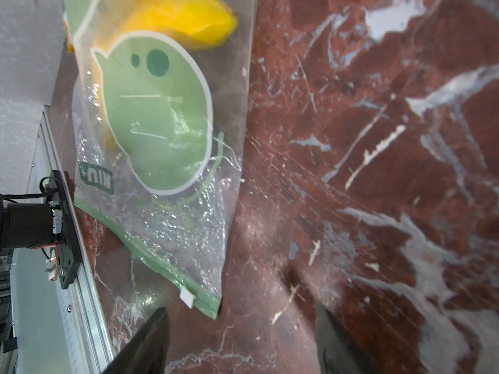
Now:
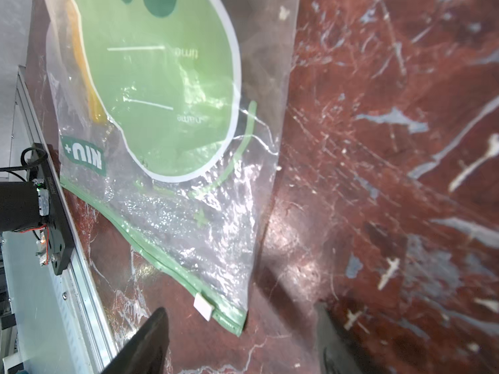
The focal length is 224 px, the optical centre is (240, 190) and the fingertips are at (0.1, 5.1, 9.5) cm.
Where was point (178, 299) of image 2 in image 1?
[169, 297]
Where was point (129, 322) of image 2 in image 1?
[127, 325]
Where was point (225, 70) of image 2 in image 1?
[201, 111]
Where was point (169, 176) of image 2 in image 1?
[164, 190]
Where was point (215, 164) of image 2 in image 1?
[197, 179]
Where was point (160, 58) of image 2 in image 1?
[157, 103]
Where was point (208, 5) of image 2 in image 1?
[189, 68]
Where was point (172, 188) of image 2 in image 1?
[166, 200]
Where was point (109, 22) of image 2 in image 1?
[122, 79]
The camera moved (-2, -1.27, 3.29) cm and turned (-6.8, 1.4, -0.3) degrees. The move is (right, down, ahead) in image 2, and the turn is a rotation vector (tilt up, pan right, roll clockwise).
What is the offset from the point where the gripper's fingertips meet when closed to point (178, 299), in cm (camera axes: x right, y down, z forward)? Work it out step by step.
Match in image 1: (169, 297)
Lens distortion: small
With the camera's turn undone = (169, 297) rotated by (6.8, -1.4, 0.3) degrees = (166, 266)
Parallax in y = 266 - 299 = -33 px
Pixels from centre = 266 - 190 = 76 px
Depth = (focal length * move down - pixels from centre * move ahead) / parallax = (224 * (-1.27) - 76 * 3.29) / (-33) = (-284.48 - 250.04) / (-33) = -534.52 / (-33) = 16.2 cm
Right of the camera ≈ -4.5 cm
Down from the camera ≈ 7.4 cm
Offset = (right, down, depth) - fingertips = (-4.5, 7.4, 16.2) - (0.1, 5.1, 9.5) = (-4.6, 2.3, 6.7) cm
Between the fingers? no
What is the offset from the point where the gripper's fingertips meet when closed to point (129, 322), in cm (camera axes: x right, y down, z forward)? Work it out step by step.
Match in image 1: (127, 325)
Lens distortion: small
With the camera's turn undone = (127, 325) rotated by (6.8, -1.4, 0.3) degrees = (127, 292)
Parallax in y = 292 - 322 = -30 px
Pixels from centre = 292 - 190 = 102 px
Depth = (focal length * move down - pixels from centre * move ahead) / parallax = (224 * (-1.27) - 102 * 3.29) / (-30) = (-284.48 - 335.58) / (-30) = -620.06 / (-30) = 20.7 cm
Right of the camera ≈ -10.2 cm
Down from the camera ≈ 11.4 cm
Offset = (right, down, depth) - fingertips = (-10.2, 11.4, 20.7) - (0.1, 5.1, 9.5) = (-10.3, 6.3, 11.2) cm
Between the fingers? no
